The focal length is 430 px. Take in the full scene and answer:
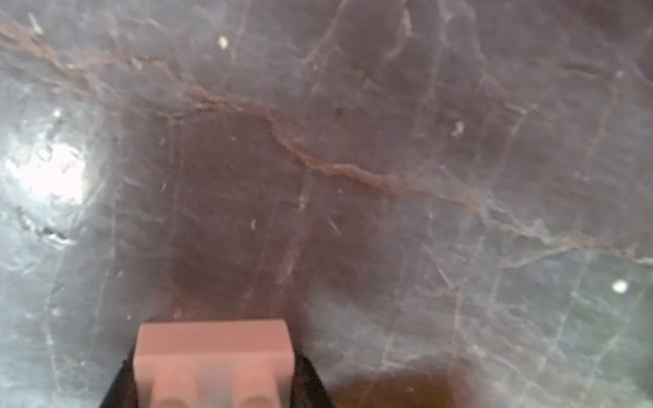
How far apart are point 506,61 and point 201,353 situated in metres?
0.08

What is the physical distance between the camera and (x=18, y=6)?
5.8cm

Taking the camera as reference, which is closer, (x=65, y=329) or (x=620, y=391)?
(x=65, y=329)

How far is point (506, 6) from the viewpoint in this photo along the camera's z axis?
81mm

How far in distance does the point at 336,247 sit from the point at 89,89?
0.06 metres

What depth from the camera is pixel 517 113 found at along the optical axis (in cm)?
9.1

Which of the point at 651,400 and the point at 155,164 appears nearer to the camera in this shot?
the point at 155,164

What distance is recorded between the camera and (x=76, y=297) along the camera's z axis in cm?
8.2

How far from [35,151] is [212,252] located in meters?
0.04

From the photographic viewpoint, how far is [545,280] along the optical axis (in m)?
0.11

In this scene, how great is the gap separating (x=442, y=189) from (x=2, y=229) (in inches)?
3.43

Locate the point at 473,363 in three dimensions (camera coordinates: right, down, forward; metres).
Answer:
(0.031, 0.033, 0.115)

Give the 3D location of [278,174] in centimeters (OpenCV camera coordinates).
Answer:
(-1.0, -0.5, 8.3)

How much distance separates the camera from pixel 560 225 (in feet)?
0.34

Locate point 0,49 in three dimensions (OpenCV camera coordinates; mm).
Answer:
(-55, -24, 59)

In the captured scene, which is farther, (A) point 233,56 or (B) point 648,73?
(B) point 648,73

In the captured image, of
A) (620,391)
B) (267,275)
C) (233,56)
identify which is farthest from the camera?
(620,391)

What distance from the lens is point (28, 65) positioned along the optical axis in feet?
0.20

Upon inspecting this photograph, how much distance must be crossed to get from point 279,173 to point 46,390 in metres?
0.07

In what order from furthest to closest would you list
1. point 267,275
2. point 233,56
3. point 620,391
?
point 620,391, point 267,275, point 233,56

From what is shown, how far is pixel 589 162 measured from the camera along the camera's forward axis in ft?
0.33

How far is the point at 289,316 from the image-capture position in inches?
3.82
